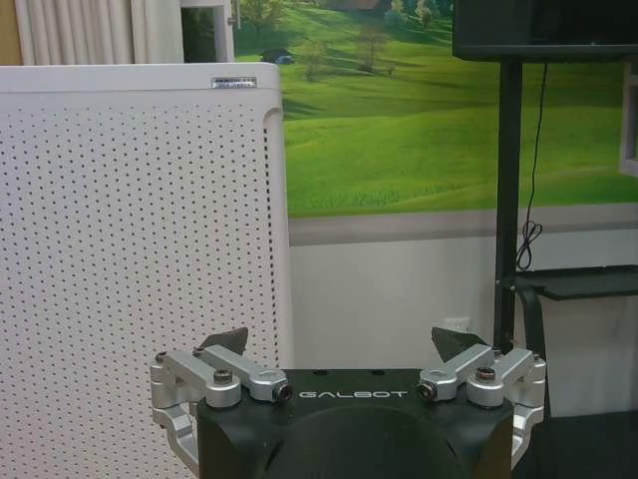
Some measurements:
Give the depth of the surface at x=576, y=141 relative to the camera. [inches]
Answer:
About 47.5 in from the camera.
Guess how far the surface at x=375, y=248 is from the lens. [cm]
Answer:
Its depth is about 121.8 cm.
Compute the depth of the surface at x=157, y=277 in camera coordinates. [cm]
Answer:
66.0 cm or so.
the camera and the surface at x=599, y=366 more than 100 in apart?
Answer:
No
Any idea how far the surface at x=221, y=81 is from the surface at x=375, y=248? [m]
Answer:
It comes to 0.729 m.
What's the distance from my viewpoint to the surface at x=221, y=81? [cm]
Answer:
The depth is 62.6 cm.
